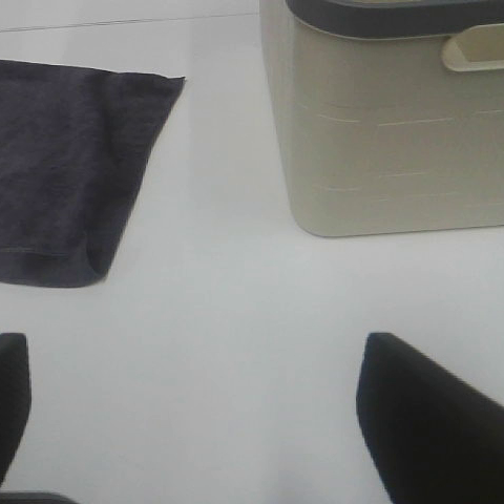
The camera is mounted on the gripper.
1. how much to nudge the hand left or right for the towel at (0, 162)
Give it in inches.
Estimate: 6.9 in to the left.
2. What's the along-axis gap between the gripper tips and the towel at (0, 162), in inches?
15.5 in more.
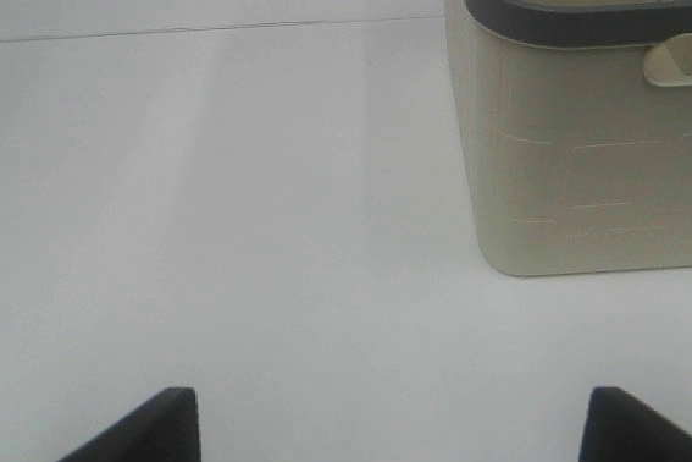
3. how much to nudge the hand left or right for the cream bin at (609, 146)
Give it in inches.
Estimate: 4.8 in to the right.
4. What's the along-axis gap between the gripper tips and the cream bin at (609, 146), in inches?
8.9 in more.
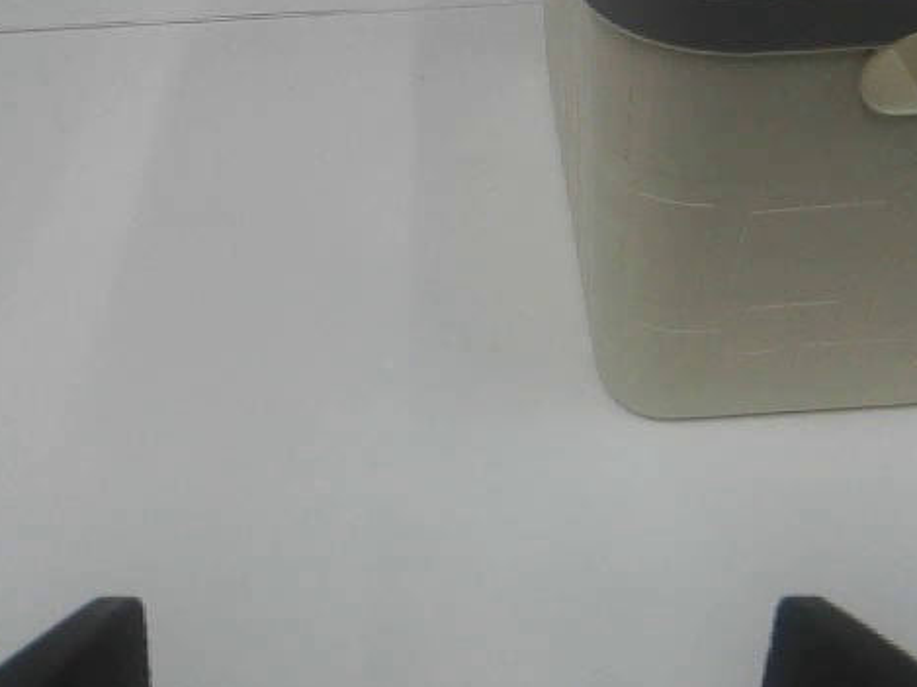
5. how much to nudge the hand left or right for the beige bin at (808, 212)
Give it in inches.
Estimate: 4.8 in to the right.
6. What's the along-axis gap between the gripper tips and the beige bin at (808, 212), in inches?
8.9 in more.
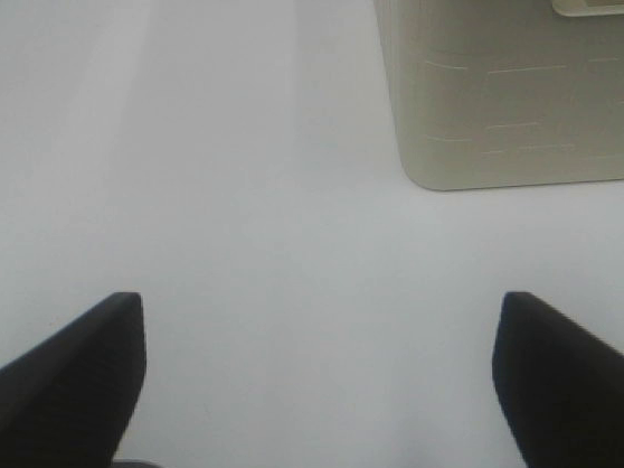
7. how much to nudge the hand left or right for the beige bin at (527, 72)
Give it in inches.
Estimate: 4.9 in to the right.
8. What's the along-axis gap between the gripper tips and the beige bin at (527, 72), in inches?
8.9 in more.
